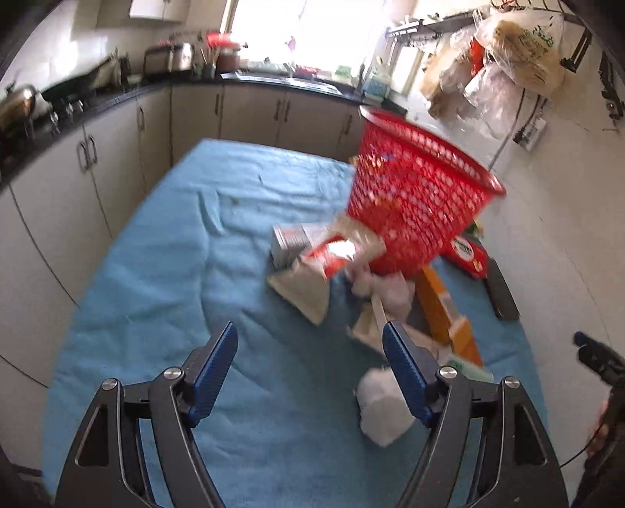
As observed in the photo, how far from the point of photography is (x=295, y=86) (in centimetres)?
107.1

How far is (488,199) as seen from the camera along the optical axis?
19.4 cm

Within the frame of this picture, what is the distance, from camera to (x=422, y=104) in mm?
981

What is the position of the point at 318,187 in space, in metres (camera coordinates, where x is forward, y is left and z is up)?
(0.439, -0.013, 0.138)

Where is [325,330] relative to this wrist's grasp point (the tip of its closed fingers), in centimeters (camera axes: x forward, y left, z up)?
(11.3, -1.6, -3.8)

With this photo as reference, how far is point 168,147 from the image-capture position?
48.75 inches

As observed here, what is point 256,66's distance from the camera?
1.326 meters

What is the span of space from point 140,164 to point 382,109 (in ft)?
4.622

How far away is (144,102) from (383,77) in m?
1.532

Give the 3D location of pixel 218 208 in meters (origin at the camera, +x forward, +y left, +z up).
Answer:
(0.330, 0.136, 0.076)

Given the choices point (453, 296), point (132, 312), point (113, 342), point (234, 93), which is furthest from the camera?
point (234, 93)

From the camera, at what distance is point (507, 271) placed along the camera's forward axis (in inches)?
19.86

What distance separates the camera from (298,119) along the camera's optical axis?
1219 millimetres

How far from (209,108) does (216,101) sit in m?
0.064

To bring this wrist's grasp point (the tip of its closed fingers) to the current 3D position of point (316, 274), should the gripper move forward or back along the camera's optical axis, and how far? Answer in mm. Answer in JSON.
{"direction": "forward", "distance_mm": 103}

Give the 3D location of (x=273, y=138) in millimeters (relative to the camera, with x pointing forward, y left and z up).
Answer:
(1296, 226, 734)

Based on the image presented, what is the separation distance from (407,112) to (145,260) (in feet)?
4.824

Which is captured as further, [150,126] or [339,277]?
[150,126]

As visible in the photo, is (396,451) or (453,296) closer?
(396,451)

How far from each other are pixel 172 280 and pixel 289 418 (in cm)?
18.4

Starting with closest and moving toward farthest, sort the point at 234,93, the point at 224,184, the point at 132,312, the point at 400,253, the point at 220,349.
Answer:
1. the point at 220,349
2. the point at 132,312
3. the point at 400,253
4. the point at 224,184
5. the point at 234,93

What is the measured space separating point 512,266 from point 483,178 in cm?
40.8

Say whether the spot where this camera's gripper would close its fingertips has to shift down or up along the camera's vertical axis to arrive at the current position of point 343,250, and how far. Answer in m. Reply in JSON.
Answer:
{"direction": "up", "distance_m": 0.045}

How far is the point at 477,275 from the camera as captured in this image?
364 millimetres

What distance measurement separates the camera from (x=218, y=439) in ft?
0.470

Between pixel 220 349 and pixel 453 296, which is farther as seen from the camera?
pixel 453 296

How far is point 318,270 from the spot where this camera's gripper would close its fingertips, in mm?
107
